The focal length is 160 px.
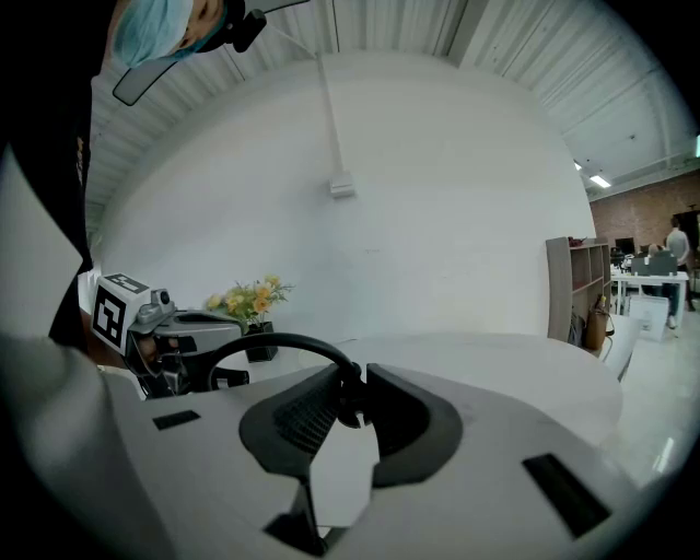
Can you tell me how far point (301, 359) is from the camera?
1.659 ft

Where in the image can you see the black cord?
(275,338)

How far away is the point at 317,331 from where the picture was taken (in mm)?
612

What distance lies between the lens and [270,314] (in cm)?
61.4

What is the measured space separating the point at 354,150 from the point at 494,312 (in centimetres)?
92.1

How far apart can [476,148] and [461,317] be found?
2.718 ft

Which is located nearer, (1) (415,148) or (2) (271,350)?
(2) (271,350)

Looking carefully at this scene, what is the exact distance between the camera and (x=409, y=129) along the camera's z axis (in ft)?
1.921

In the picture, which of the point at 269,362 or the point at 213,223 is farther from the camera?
the point at 213,223

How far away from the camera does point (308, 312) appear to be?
0.611 meters

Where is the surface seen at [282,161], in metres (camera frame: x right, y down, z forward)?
(-0.306, -0.521, 0.606)

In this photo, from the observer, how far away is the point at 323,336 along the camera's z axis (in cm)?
61.2

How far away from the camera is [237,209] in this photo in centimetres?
61.6

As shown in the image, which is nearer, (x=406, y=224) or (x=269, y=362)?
(x=269, y=362)

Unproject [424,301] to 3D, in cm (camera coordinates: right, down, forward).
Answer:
(27.6, 8.4, 59.4)

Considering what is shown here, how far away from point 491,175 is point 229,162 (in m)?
1.300

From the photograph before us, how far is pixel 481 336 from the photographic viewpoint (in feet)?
1.576

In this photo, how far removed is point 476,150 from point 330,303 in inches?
39.58
